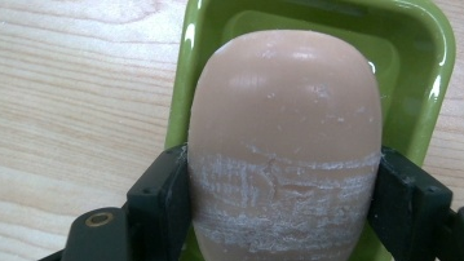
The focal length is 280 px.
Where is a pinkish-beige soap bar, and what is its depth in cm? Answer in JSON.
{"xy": [284, 129], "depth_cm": 6.8}
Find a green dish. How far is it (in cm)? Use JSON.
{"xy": [398, 31], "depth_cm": 11.0}
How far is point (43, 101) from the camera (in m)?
0.138
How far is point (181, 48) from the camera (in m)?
0.098
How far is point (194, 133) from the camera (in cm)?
7.5
